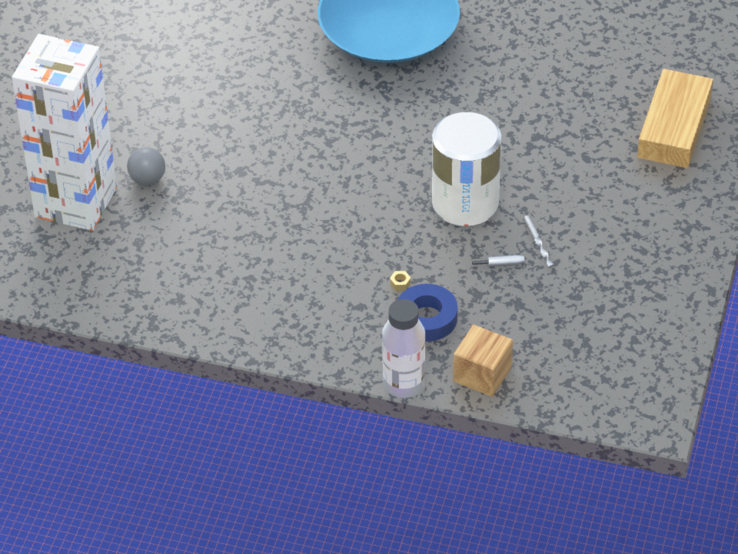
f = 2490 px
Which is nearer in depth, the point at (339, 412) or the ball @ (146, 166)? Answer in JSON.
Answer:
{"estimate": "ball @ (146, 166)"}
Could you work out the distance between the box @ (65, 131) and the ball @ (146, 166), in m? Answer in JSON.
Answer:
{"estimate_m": 0.15}
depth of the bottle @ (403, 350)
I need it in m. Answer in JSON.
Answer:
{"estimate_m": 2.52}
